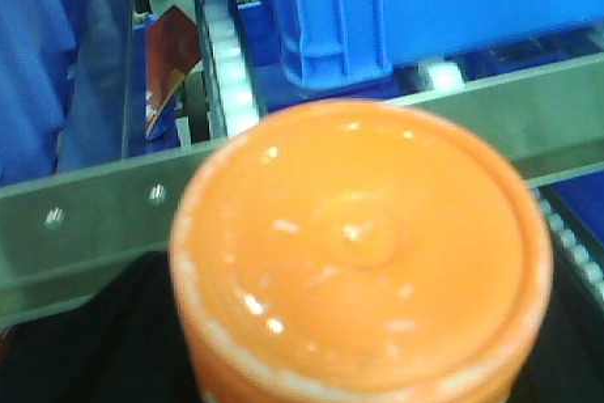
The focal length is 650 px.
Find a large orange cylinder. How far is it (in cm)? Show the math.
Pixel: (358, 253)
Endpoints: (171, 275), (552, 275)
Apparent size = 552 - 171 = 381 px
True size ≈ 4.9 cm
Depth = focal length * true size / apparent size = 650 * 4.9 / 381 = 8.4 cm
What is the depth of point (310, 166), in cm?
9.4
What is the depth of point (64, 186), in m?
0.363
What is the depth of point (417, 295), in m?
0.082
